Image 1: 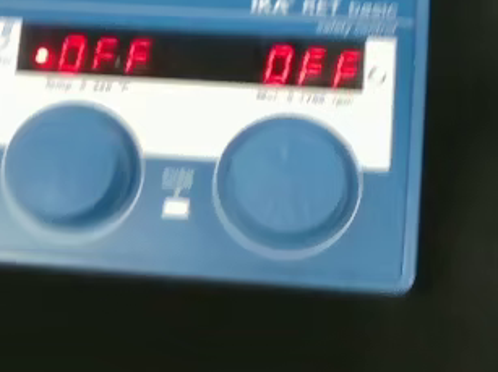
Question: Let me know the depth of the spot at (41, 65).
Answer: 300 mm

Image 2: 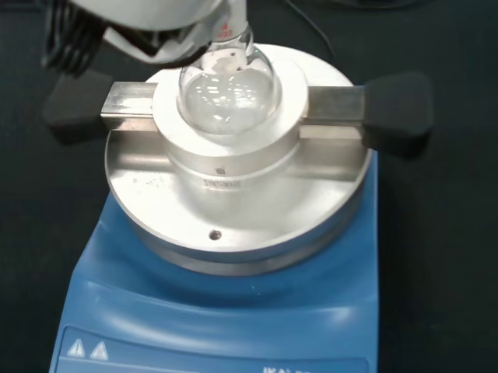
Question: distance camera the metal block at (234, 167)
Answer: 232 mm

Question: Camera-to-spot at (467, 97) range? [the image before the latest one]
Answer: 343 mm

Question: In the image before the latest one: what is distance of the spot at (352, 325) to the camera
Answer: 304 mm

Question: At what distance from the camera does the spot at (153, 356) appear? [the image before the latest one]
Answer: 299 mm

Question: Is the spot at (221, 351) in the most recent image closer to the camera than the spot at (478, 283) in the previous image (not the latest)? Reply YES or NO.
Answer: YES

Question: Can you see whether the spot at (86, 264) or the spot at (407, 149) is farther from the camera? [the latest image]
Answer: The spot at (86, 264)

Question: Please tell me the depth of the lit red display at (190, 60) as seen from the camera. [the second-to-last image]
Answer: 300 mm

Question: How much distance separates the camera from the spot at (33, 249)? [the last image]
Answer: 329 mm

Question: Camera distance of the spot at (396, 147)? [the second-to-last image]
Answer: 292 mm

